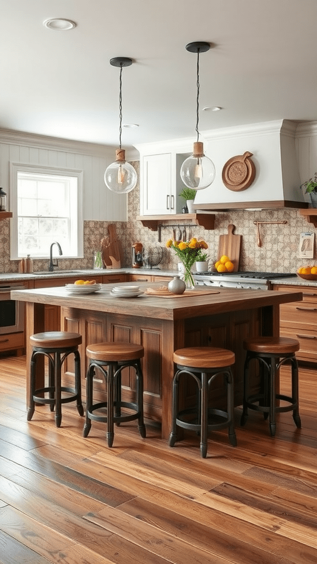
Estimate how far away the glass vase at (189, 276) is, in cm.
448.2
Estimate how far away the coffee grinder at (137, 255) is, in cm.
787.5
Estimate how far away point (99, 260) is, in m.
7.742
